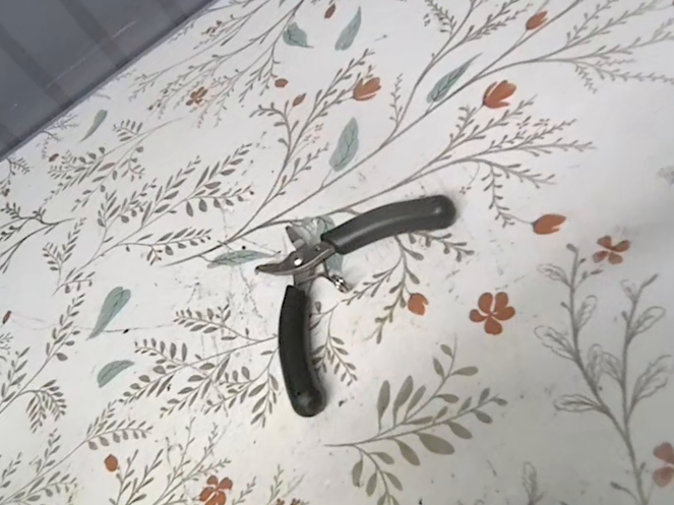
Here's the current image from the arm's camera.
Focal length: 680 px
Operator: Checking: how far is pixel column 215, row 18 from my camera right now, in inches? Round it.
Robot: 19 in
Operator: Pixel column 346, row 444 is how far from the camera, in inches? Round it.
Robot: 10 in
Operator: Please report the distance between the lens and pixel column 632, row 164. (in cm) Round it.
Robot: 26 cm
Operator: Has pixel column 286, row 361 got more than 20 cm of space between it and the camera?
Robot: yes
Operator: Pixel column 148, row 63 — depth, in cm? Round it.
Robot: 48 cm
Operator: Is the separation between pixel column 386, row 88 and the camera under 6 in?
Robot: no
